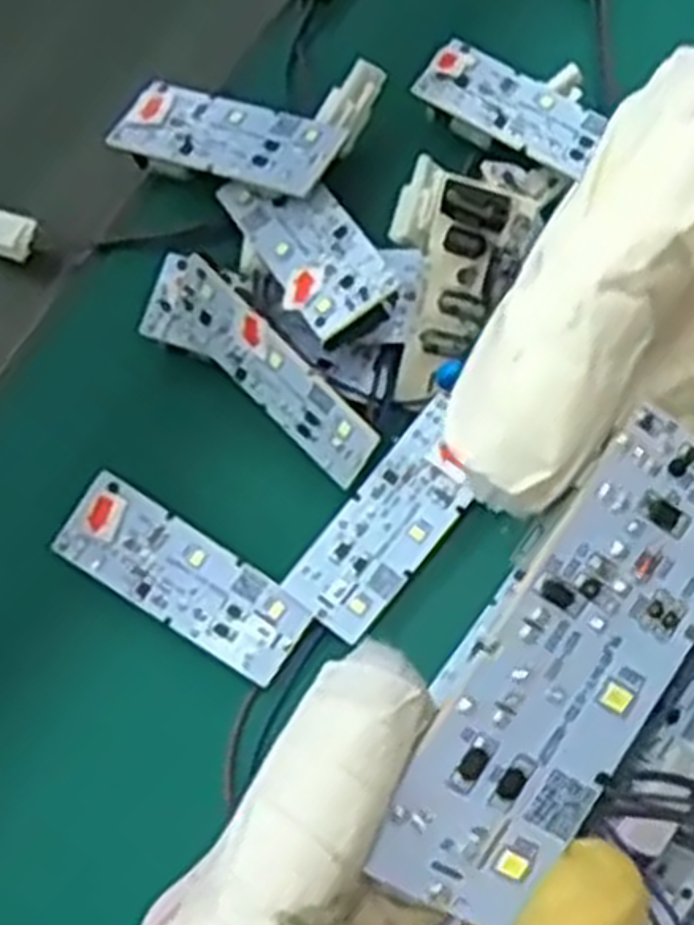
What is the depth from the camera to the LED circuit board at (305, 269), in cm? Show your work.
Edges: (228, 182), (331, 341)
Actual size parallel to the image plane ≈ 4.8 cm
Apparent size = √((331 - 228)² + (341 - 182)²) = 189 px
Focal length ≈ 1240 px
Depth = focal length · actual size / apparent size = 1240 · 4.8 / 189 = 31.5 cm
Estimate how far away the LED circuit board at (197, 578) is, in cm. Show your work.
Edges: (73, 508), (291, 653)
Actual size parallel to the image plane ≈ 6.6 cm
Apparent size = √((291 - 73)² + (653 - 508)²) = 262 px
Depth = focal length · actual size / apparent size = 1240 · 6.6 / 262 = 31.2 cm
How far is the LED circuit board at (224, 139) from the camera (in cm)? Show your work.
Edges: (124, 114), (330, 165)
Actual size parallel to the image plane ≈ 5.6 cm
Apparent size = √((330 - 124)² + (165 - 114)²) = 212 px
Depth = focal length · actual size / apparent size = 1240 · 5.6 / 212 = 32.8 cm
